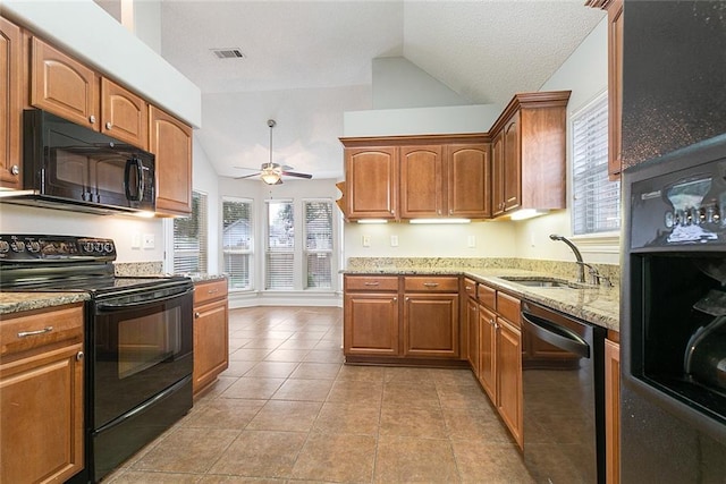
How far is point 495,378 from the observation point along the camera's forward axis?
222 cm

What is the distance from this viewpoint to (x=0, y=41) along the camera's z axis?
154 cm

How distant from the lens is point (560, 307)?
4.34 ft

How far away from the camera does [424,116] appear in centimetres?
380

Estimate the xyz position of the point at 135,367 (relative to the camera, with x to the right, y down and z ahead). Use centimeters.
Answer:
(-123, 68, 185)

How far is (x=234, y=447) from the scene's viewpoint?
1.95 meters

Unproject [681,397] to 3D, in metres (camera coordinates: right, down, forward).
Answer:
(0.54, 0.26, 0.58)

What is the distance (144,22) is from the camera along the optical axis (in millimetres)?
2693

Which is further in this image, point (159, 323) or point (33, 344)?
point (159, 323)

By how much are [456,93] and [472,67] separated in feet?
1.92

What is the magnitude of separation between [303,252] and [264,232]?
0.87m

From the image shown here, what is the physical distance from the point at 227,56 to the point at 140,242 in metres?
2.50

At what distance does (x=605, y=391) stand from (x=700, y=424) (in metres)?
0.63

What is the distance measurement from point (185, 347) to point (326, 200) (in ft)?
15.8

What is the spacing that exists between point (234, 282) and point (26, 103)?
17.3 ft

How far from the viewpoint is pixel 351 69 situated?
435 cm

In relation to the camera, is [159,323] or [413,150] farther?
[413,150]

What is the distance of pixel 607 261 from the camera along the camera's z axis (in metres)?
2.08

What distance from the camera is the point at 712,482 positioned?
0.53 m

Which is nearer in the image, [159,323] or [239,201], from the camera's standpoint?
[159,323]

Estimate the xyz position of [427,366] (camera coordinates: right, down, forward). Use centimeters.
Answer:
(61, 118, 326)

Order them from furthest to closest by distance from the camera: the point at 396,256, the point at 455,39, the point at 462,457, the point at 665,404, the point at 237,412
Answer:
the point at 396,256 → the point at 455,39 → the point at 237,412 → the point at 462,457 → the point at 665,404

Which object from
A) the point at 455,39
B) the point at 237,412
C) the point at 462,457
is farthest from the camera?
the point at 455,39
